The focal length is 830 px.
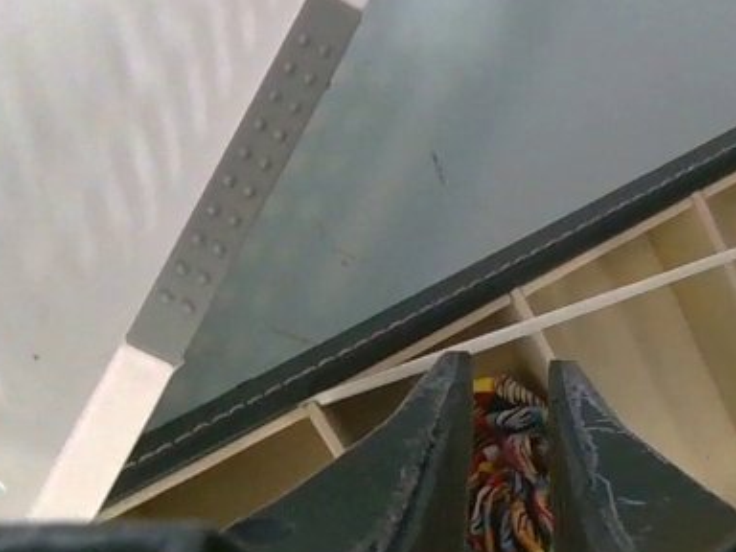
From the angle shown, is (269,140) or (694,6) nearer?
(269,140)

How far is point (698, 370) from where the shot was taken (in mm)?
267

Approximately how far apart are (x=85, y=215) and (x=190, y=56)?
0.179 feet

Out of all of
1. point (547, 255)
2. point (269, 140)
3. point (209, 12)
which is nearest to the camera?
point (269, 140)

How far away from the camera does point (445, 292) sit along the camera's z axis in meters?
0.225

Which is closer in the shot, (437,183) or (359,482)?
(359,482)

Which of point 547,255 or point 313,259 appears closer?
point 547,255

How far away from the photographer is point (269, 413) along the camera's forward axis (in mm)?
209

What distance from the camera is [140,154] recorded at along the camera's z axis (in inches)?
9.90

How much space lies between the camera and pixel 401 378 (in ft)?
0.718

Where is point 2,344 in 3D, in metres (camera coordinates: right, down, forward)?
(-0.100, 0.019, 0.251)

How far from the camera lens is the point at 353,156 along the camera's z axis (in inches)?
10.15

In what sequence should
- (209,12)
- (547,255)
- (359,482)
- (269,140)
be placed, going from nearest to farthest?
(359,482) < (269,140) < (547,255) < (209,12)

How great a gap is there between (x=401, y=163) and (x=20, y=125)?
10.7 cm

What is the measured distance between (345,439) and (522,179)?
103 mm

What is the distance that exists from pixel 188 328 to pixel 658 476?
0.354ft

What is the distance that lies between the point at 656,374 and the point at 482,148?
0.314 feet

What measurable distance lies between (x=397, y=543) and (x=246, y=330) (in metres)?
0.191

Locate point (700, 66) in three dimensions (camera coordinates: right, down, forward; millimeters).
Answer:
(113, -72, 266)

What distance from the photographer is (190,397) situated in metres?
0.256

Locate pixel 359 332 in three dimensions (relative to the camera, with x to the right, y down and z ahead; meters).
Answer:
(-0.001, 0.016, 0.239)

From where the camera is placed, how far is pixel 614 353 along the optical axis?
0.868 ft

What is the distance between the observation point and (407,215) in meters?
0.259
